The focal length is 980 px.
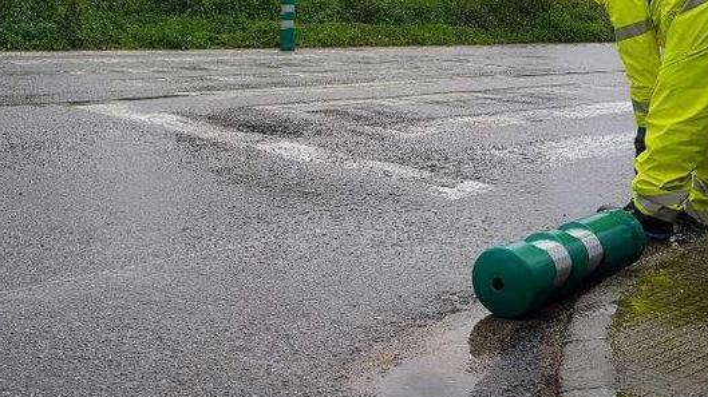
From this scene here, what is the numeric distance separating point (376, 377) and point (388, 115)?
534 centimetres

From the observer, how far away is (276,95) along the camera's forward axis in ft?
30.9

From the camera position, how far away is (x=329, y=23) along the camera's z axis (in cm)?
2015

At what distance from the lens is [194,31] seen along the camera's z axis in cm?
1721

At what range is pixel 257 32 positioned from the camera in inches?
692

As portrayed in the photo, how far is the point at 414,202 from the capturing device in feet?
17.8

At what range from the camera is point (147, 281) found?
13.1 ft

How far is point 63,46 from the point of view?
14.9 meters

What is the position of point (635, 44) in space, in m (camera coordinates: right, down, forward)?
(1.40, -0.76, 4.87)

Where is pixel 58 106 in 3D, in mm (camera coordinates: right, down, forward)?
(-2477, -773, 8183)

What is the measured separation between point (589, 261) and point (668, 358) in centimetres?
74

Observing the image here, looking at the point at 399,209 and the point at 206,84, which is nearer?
the point at 399,209

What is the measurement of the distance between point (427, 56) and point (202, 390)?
42.7 ft

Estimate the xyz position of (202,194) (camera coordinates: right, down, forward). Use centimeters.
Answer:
(-83, -2, 537)

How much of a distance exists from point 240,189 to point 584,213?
1.91 m

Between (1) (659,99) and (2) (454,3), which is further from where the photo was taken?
(2) (454,3)

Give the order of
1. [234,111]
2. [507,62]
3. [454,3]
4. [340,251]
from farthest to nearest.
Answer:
[454,3], [507,62], [234,111], [340,251]

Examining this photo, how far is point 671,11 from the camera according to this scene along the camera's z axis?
4.66m

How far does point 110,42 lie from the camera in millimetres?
15552

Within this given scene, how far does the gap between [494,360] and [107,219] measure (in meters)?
2.25

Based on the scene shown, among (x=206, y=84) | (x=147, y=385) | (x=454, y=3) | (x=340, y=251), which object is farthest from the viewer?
(x=454, y=3)

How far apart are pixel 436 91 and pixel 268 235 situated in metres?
5.91

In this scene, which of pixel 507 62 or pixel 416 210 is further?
pixel 507 62
